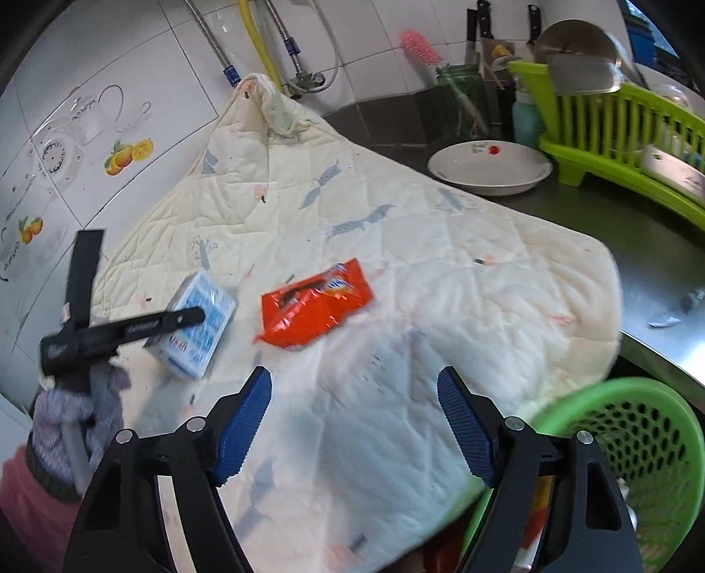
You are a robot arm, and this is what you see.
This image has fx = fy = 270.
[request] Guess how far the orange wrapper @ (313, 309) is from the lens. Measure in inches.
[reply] 8.6
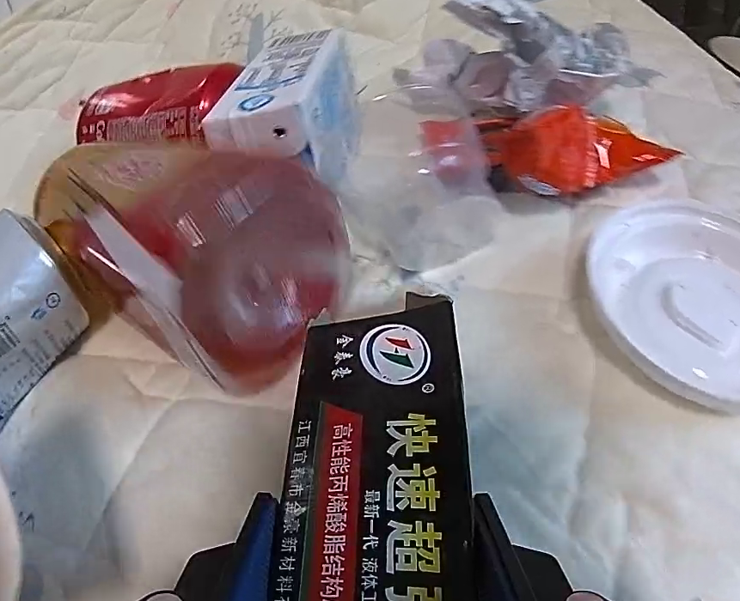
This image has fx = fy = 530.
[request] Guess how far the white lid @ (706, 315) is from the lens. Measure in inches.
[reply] 6.6
